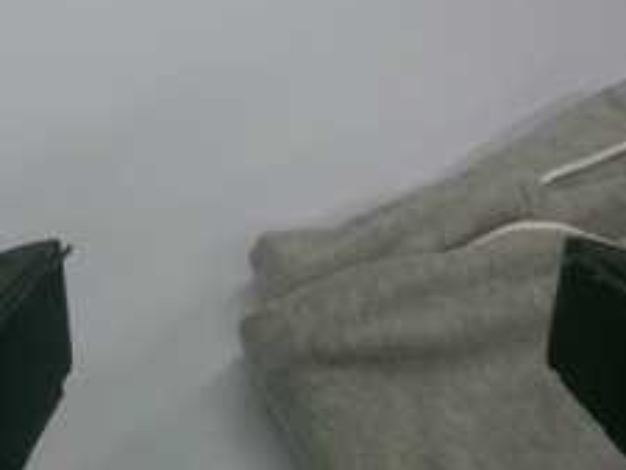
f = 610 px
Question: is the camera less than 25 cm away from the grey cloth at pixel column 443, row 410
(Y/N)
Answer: Y

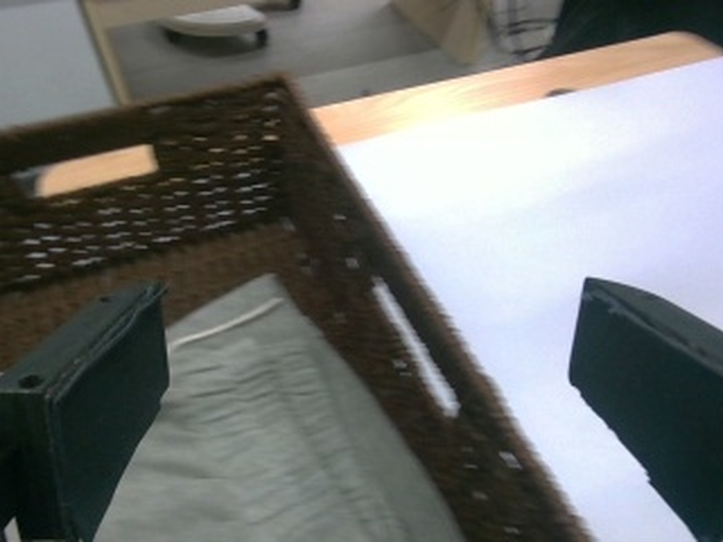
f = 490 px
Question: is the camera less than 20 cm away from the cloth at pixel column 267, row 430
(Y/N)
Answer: N

